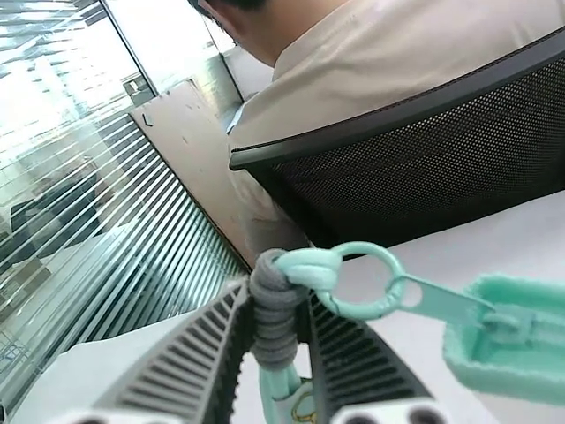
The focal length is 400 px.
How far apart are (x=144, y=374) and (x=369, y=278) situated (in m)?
0.396

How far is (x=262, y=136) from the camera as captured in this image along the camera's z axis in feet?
1.614

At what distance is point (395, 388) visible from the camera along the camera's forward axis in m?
0.085

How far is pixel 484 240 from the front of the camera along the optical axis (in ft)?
1.386

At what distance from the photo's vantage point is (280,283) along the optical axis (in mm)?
120

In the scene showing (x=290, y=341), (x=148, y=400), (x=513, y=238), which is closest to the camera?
(x=148, y=400)

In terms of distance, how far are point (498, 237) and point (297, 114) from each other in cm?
25.5

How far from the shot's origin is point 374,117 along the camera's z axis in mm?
424

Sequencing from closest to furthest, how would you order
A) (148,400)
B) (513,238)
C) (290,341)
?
(148,400) < (290,341) < (513,238)

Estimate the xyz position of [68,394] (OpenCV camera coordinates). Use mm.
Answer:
(-292, 245, 544)

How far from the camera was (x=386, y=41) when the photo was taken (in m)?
0.425

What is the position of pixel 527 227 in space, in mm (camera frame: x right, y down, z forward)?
(250, 14, 410)

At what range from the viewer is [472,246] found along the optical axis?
1.387ft

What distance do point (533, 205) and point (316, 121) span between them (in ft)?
0.829

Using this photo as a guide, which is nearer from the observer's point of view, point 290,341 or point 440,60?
point 290,341

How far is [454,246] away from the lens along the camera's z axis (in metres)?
0.436

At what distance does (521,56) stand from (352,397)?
0.406 meters

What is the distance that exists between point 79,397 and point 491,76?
61.4cm

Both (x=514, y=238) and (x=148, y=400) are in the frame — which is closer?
(x=148, y=400)

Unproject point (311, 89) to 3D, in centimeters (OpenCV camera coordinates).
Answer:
(3.2, -14.3, 45.7)

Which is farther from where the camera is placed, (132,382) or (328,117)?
(328,117)

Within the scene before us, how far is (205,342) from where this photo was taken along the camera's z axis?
0.098 meters

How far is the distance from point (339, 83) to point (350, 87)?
0.54 inches
